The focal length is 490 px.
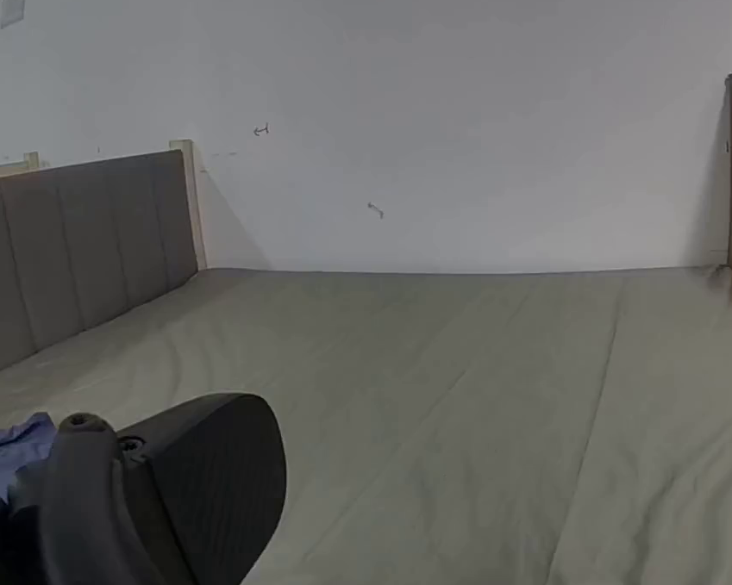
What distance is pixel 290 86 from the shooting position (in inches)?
50.17

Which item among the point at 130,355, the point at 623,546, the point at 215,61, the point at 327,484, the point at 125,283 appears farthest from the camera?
the point at 215,61

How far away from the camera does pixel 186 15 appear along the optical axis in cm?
132.5

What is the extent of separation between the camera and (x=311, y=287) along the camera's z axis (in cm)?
126.5

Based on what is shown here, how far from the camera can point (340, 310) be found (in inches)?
43.37

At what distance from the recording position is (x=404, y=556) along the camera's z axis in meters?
0.454

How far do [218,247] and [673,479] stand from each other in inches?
54.10

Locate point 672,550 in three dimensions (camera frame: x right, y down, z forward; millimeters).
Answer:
(254, 264, 370)

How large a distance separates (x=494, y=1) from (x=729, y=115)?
0.667 m

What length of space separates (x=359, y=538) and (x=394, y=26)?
1.112 meters

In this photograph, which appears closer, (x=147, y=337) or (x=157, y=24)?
(x=147, y=337)

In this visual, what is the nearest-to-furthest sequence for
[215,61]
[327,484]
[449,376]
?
[327,484], [449,376], [215,61]

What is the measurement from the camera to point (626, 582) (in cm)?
35.6

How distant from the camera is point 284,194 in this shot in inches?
54.61

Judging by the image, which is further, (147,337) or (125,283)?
(125,283)

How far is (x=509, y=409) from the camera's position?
2.155ft

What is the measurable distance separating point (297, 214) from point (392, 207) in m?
0.285

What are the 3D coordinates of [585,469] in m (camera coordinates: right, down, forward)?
(0.231, 0.215, 0.510)

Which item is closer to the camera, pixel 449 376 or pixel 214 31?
pixel 449 376

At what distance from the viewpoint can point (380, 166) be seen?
1.258 metres

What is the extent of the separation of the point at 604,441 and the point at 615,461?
0.138ft

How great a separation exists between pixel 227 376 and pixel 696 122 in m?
1.160

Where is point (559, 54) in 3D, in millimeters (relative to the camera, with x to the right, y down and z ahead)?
(443, -561, 999)
